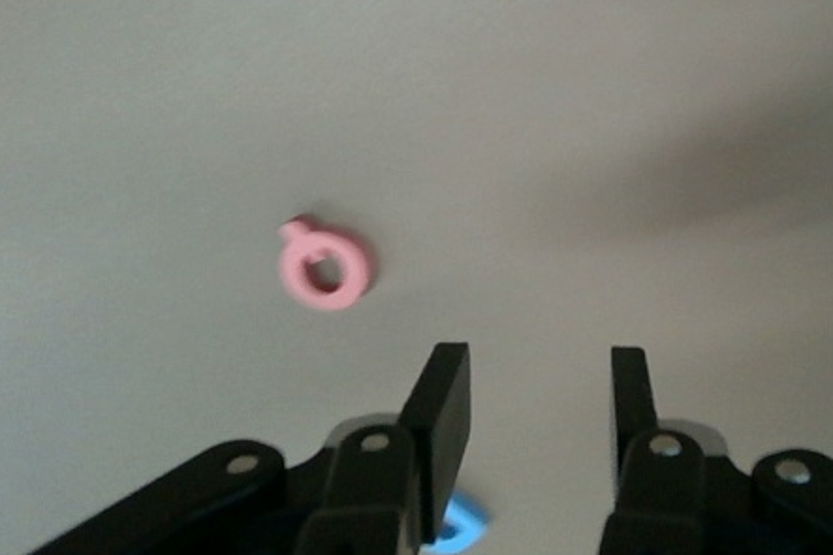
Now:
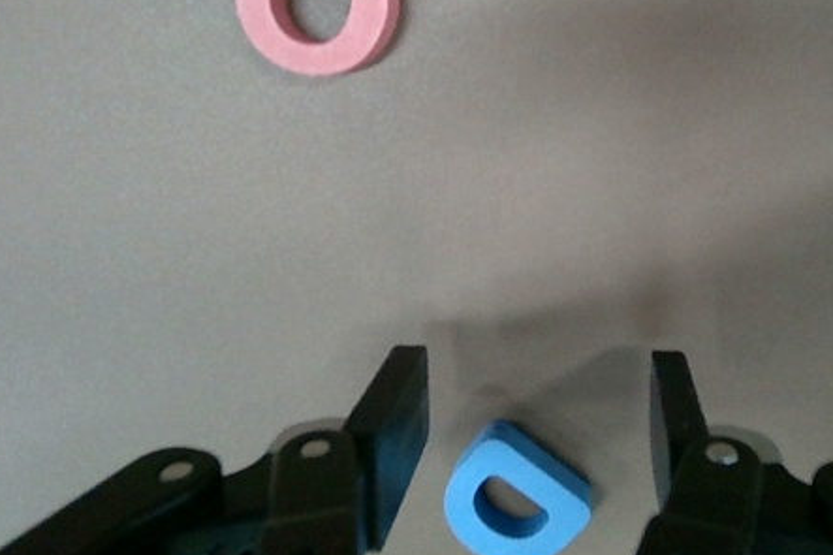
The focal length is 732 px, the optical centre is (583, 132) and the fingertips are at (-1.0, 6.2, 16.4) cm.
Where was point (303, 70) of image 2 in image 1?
[324, 308]
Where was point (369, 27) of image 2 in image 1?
[360, 279]
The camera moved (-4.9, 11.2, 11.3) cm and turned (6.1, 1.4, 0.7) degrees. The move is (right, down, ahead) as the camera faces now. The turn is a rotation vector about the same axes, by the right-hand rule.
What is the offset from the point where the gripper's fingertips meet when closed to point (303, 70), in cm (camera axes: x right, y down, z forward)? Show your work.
In image 1: (324, 308)
Lens distortion: small
With the camera's turn undone = (324, 308) rotated by (-6.1, -1.4, -0.7) degrees = (298, 398)
Parallax in y = 398 - 70 = 328 px
Pixels from centre = 398 - 132 = 266 px
Depth = (focal length * move down - pixels from centre * move ahead) / parallax = (732 * 11.2 - 266 * 11.3) / 328 = (8198.4 - 3005.8) / 328 = 5192.6 / 328 = 15.8 cm
Right of the camera = (x - centre x) * depth / focal length = (303 - 583) * 15.8 / 732 = -6.0 cm
Down from the camera = (y - centre y) * depth / focal length = (70 - 132) * 15.8 / 732 = -1.3 cm
Offset = (right, down, depth) - fingertips = (-6.0, -1.3, 15.8) - (-1.0, 6.2, 16.4) = (-5.0, -7.5, -0.6) cm
Is that point where the fingertips would close? no
